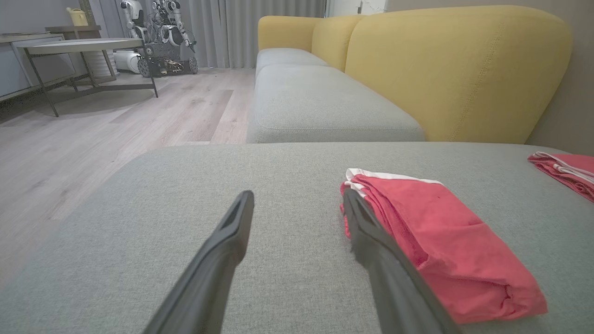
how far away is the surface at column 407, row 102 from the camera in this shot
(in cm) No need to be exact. 87 cm.
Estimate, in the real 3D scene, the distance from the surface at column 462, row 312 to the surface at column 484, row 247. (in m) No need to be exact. 0.07 m.
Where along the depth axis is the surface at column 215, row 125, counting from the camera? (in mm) 1508 mm.
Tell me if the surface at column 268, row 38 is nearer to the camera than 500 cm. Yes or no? Yes.
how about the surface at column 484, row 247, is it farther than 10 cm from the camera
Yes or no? Yes.
